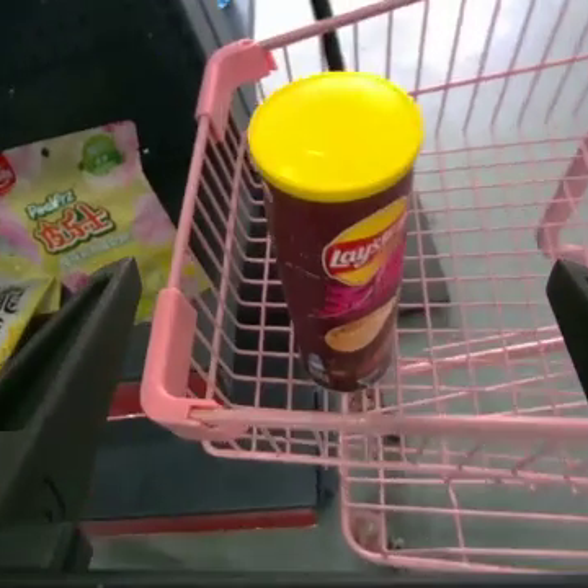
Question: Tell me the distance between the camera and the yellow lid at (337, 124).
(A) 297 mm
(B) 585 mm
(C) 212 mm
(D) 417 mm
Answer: (C) 212 mm

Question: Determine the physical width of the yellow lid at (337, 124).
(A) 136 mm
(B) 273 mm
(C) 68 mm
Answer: (C) 68 mm

